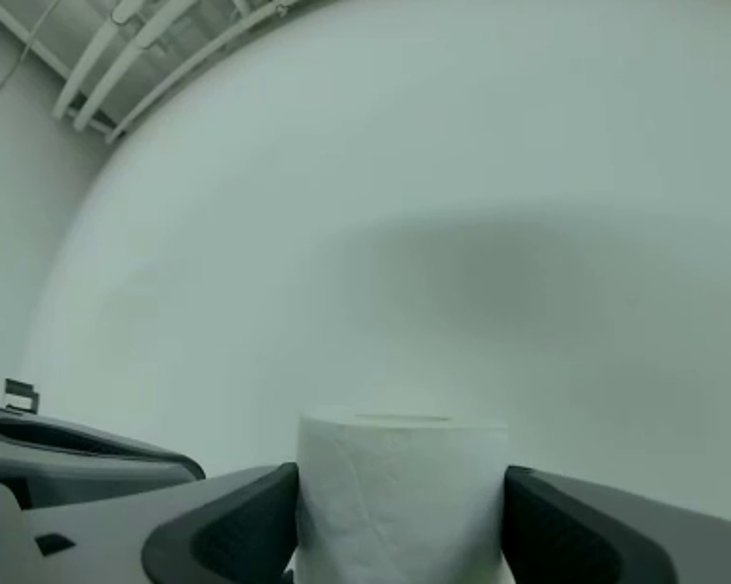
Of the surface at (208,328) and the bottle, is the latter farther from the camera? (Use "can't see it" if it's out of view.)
can't see it
